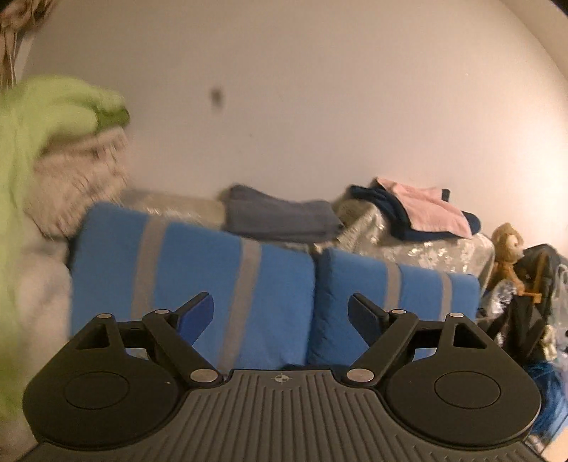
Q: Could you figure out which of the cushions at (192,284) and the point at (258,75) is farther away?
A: the point at (258,75)
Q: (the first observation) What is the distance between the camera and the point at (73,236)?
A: 43.1 centimeters
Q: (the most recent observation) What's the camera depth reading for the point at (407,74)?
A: 74.2 centimeters
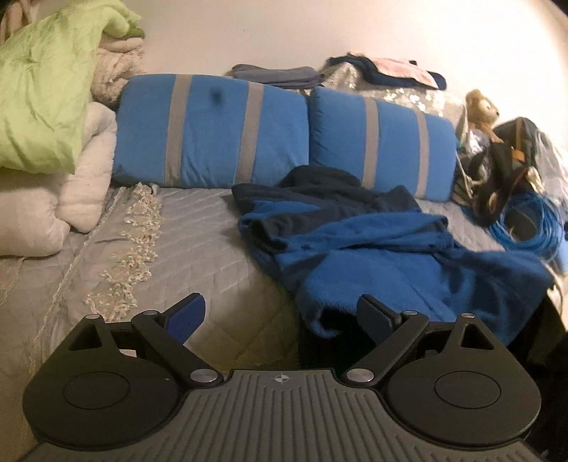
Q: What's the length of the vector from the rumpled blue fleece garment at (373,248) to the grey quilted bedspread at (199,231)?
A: 35.3 centimeters
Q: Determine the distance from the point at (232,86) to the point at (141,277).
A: 56.1 centimeters
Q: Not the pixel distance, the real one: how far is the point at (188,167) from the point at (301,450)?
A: 69.0 centimeters
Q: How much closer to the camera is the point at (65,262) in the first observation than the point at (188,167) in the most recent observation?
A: 23.8 centimeters
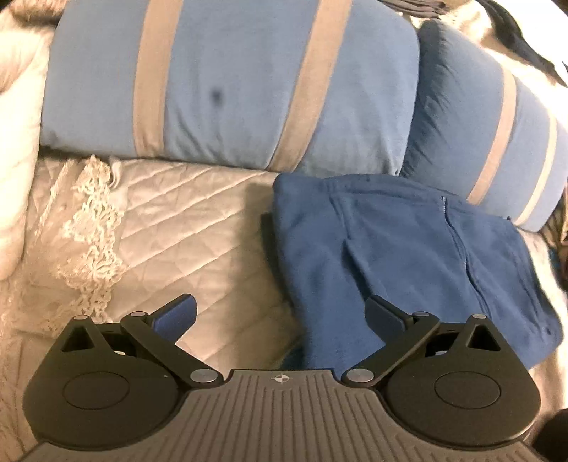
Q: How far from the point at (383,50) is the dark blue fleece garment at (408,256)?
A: 29.0 centimeters
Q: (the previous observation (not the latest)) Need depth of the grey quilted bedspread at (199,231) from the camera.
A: 51.6 centimeters
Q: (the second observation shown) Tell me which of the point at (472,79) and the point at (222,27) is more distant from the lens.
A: the point at (472,79)
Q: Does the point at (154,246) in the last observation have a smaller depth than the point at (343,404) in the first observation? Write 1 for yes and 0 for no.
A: 0
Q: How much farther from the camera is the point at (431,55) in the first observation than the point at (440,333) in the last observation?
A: 64.1 centimeters
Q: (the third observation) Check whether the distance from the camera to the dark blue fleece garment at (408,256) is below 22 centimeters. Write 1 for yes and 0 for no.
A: 0
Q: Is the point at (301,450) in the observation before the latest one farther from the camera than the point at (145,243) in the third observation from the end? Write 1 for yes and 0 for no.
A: 0
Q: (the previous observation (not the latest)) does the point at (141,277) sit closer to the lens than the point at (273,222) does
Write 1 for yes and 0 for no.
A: 1
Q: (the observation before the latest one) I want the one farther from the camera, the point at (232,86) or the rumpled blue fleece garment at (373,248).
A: the point at (232,86)
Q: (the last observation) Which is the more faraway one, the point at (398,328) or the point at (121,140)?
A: the point at (121,140)
